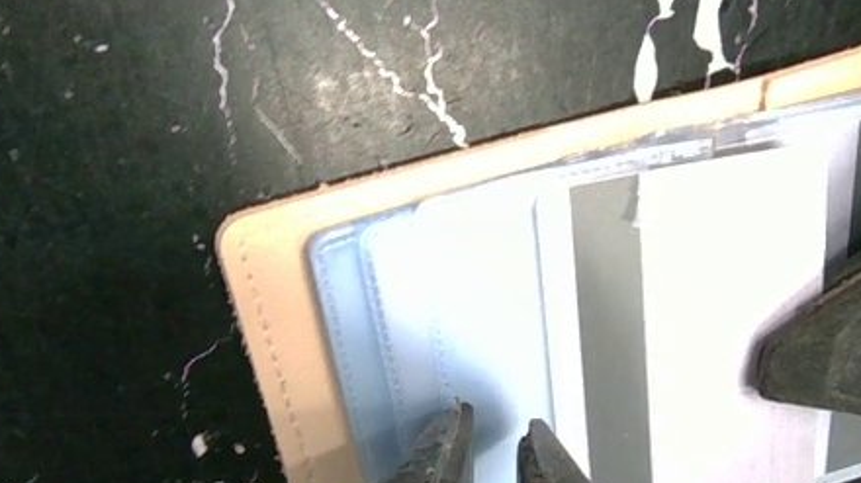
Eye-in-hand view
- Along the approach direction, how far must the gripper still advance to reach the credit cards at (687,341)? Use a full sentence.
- In the gripper's forward direction, the gap from the tips to the credit cards at (687,341) measures 1.9 centimeters.
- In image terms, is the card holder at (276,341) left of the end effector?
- yes
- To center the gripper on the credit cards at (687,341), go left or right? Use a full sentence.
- The credit cards at (687,341) is positioned to the gripper's right.
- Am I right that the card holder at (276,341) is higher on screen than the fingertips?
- Yes.
